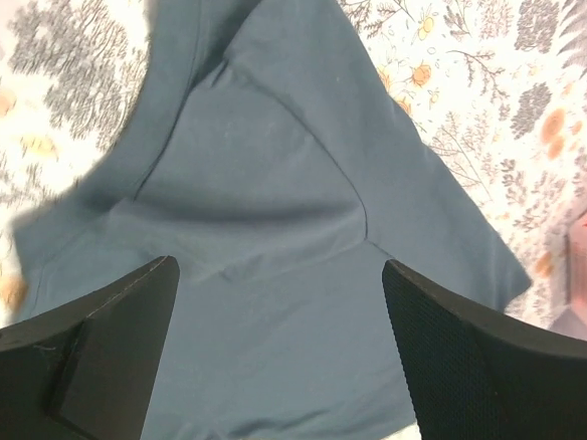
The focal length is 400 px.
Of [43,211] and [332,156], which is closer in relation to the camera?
[43,211]

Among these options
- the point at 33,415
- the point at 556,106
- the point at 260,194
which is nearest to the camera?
the point at 33,415

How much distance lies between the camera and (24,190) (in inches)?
8.73

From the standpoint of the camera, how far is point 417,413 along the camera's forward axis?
11.3 centimetres

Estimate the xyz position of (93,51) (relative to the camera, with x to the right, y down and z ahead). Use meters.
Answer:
(-0.109, -0.092, 0.209)

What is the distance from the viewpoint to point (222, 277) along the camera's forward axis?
0.33 meters

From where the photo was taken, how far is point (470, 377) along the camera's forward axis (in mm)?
81

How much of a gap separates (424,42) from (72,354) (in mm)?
331

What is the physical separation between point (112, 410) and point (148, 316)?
0.03 meters

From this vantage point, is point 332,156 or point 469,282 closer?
point 332,156

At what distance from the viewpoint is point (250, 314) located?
0.36 meters

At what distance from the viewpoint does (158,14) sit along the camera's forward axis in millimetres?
216

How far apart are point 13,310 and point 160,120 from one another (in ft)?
0.52

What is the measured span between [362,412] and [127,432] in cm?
52.7

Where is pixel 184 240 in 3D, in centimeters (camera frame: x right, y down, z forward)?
(-8.1, 1.5, 29.1)

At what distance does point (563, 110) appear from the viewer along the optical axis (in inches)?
18.18

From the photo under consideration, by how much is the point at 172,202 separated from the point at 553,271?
662 mm

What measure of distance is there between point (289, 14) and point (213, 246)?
0.17 meters

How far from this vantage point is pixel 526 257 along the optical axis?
0.59 m

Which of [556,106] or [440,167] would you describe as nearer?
[440,167]

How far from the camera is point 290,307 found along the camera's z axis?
0.38 m

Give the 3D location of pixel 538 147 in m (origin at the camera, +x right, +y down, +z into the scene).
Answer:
(0.290, -0.086, 0.471)

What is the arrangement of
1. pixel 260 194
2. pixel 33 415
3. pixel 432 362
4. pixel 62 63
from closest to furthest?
pixel 33 415
pixel 432 362
pixel 62 63
pixel 260 194
